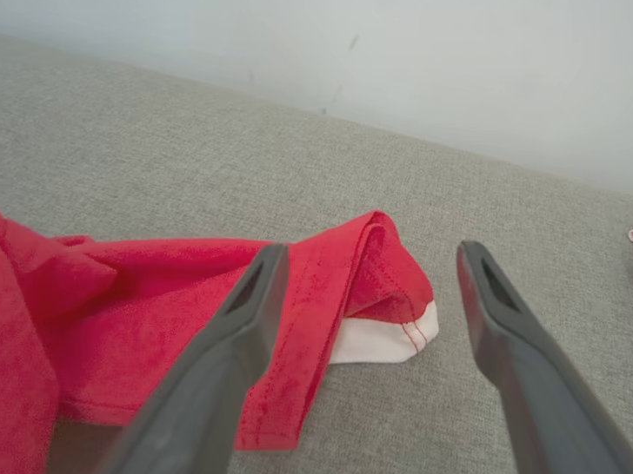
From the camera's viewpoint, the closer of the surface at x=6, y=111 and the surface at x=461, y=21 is the surface at x=6, y=111.
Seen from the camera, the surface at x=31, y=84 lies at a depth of 34.0 cm.
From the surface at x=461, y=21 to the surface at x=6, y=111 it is 36.3 cm.
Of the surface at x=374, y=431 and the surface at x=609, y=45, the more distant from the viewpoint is the surface at x=609, y=45.
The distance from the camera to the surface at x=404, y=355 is 18.4 cm.
